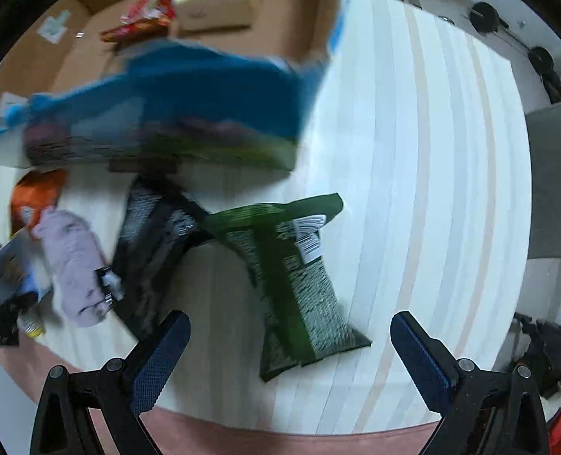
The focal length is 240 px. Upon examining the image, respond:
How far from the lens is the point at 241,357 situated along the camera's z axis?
0.538 ft

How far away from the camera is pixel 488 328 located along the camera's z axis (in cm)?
16.1

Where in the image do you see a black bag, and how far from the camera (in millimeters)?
(150,244), 141 millimeters

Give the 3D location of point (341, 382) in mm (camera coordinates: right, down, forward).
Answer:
(49, 127, 164)

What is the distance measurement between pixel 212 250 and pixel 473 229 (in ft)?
0.700

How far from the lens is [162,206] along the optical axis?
0.142 m

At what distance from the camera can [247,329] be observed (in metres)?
0.163

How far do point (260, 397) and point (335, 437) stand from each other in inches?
3.80

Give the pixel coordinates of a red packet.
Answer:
(142, 13)

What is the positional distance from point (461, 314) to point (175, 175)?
263 millimetres

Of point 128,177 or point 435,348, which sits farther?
point 128,177

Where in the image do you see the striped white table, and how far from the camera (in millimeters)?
[428, 173], 159 millimeters

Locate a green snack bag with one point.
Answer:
[291,275]

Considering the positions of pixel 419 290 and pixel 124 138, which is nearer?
pixel 124 138

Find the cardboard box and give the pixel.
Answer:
(76, 57)

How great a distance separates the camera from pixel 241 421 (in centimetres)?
16.6

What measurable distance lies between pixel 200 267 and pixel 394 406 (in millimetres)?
219

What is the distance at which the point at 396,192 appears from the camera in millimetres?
160

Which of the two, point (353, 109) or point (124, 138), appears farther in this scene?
point (353, 109)

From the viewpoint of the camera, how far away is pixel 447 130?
0.158 meters

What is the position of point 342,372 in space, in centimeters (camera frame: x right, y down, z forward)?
(5.0, 11.5, 16.4)

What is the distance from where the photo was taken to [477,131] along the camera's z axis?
0.157 metres
